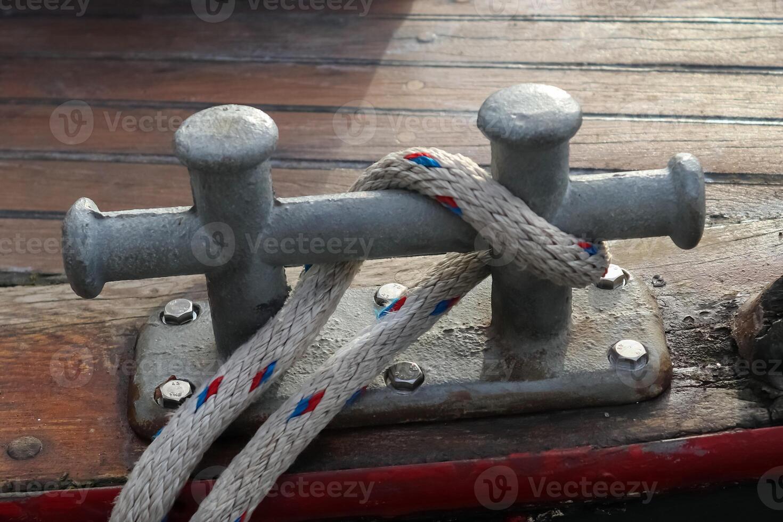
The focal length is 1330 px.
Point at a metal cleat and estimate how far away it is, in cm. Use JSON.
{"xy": [321, 229], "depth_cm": 73.4}
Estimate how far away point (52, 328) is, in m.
0.857
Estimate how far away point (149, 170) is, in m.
1.029
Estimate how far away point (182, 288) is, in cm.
89.5
